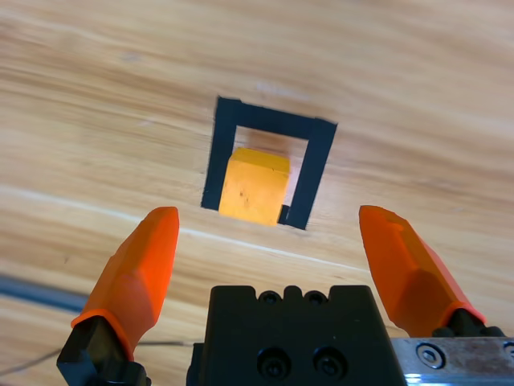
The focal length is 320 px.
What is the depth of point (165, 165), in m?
0.29
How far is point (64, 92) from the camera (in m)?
0.27
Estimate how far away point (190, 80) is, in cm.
25.9
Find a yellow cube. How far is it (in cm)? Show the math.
Pixel: (258, 174)
Opposite edges: (225, 179), (285, 193)
Span in the image = √((285 − 225)² + (193 − 179)²) = 62 px
Real span ≈ 4.0 cm
Distance = focal length × real span / span in the image = 320 × 4.0 / 62 = 20.6 cm
